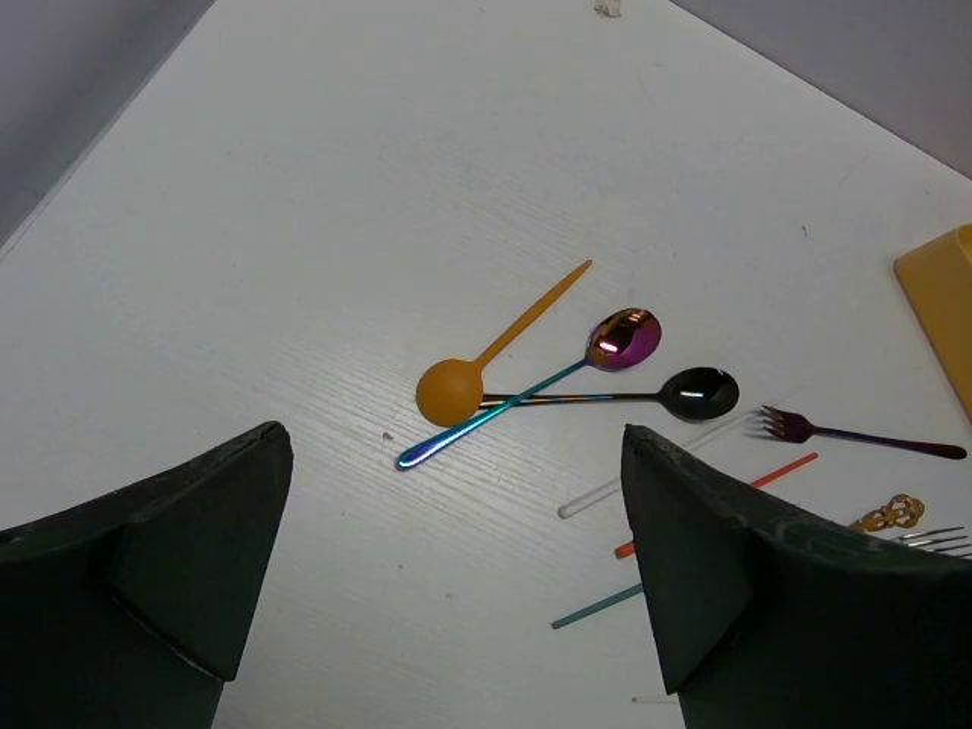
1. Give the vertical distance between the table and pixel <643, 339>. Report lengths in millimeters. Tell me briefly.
Its height is 25 mm.
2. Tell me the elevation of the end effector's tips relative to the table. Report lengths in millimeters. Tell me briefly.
I'd estimate 232 mm.
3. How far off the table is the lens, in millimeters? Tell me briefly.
The camera is at 377 mm.
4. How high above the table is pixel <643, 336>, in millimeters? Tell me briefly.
Its height is 26 mm.
